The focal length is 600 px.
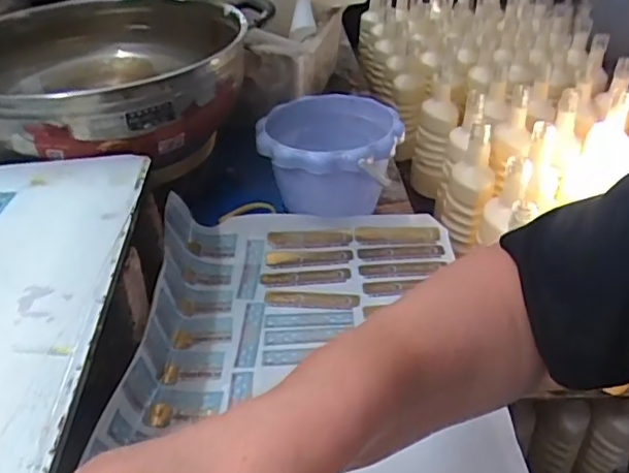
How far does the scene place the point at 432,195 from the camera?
49.06 inches

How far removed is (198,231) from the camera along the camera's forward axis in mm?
654

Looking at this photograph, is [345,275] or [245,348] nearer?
[245,348]

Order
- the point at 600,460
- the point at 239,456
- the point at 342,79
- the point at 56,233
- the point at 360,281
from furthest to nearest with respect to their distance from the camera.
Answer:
the point at 342,79, the point at 600,460, the point at 360,281, the point at 56,233, the point at 239,456

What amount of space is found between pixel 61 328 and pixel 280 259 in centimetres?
28.7

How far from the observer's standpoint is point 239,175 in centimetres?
78.0

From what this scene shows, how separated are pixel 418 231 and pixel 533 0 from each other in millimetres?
1242

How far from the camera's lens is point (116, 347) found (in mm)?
479

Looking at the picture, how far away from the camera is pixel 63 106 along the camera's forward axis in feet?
1.716

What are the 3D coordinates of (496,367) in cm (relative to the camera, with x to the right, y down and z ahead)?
(9.8, 7.0, 32.2)

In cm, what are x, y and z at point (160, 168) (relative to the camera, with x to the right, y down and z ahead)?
(-15.3, -6.7, 59.2)

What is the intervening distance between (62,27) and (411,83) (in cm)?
70.1

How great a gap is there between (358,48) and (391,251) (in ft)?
4.674

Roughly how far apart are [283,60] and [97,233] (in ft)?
1.396

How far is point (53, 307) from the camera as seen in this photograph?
39.6 cm

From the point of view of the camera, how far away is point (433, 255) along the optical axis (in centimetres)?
63.9

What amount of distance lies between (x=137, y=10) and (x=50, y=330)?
0.539m

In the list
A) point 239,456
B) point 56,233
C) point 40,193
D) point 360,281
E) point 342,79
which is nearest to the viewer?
point 239,456

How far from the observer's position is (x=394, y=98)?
1.303 metres

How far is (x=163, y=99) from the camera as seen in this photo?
0.555 m

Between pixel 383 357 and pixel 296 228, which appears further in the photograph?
pixel 296 228

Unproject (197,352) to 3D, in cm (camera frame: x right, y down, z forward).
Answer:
(-10.5, 10.4, 53.3)

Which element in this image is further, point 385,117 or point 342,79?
point 342,79
